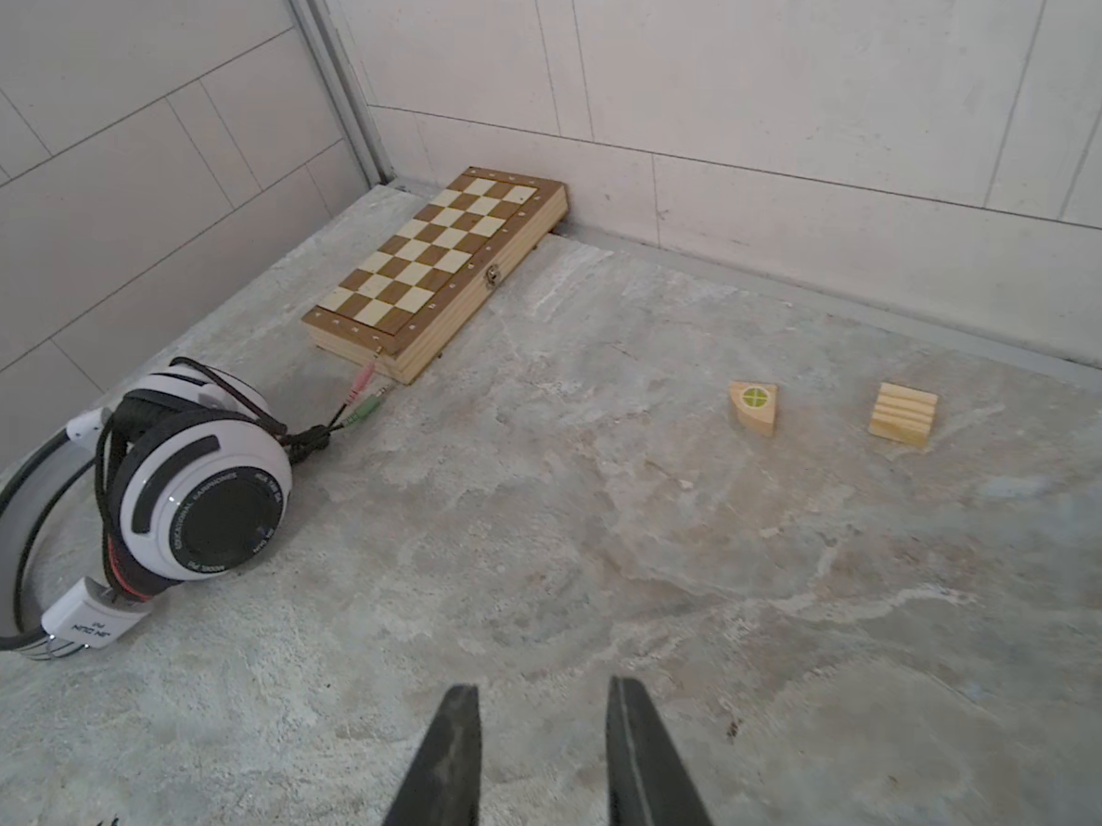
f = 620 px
Suppose I rotate this shot 90° clockwise to make it portrait. Will the white-and-black plastic headset sit lower or higher in the frame than the small wooden block at column 903, row 409? Return JSON. -> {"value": "higher"}
Turn this photo 90° to the right: does the small wooden block at column 903, row 409 end up below or above the white-and-black plastic headset? Return JSON. -> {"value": "below"}
